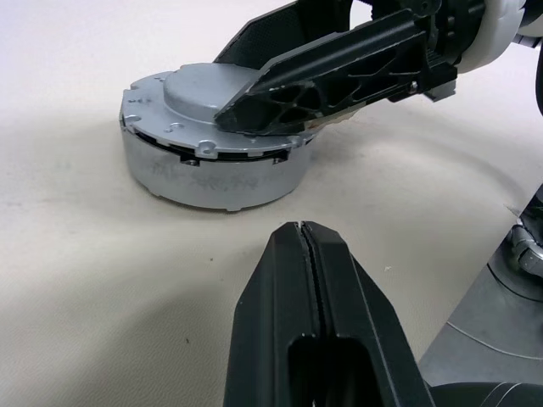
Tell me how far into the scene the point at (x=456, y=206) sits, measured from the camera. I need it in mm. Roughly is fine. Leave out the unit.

170

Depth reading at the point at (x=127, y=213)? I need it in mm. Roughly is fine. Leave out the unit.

126

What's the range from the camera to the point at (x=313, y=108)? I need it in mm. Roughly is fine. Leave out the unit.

113

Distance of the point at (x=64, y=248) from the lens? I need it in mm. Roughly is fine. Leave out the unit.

113

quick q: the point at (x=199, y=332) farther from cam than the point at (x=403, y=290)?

no

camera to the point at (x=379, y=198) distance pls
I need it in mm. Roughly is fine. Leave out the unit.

163

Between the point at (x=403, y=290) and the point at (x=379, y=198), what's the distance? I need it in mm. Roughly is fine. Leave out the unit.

53

